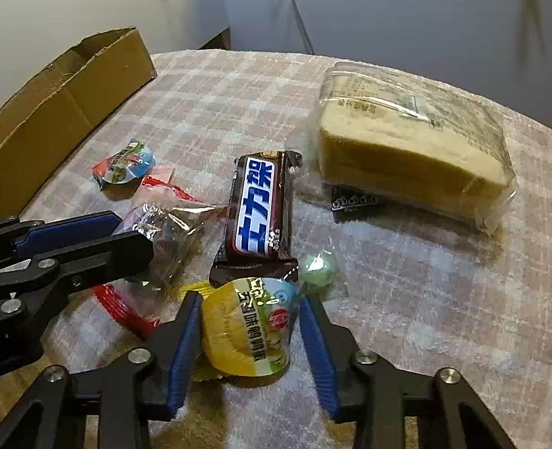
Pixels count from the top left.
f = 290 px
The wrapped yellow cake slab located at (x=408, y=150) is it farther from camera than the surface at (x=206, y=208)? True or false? false
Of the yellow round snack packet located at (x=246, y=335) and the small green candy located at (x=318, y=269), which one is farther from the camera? The small green candy sits farther back.
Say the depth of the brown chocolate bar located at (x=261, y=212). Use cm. Depth: 13.4 centimeters.
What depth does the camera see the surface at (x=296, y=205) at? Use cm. 15.8 centimeters.
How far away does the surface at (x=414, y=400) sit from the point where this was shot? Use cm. I'd say 6.5 centimeters.
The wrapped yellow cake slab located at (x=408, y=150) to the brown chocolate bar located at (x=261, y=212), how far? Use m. About 0.073 meters.
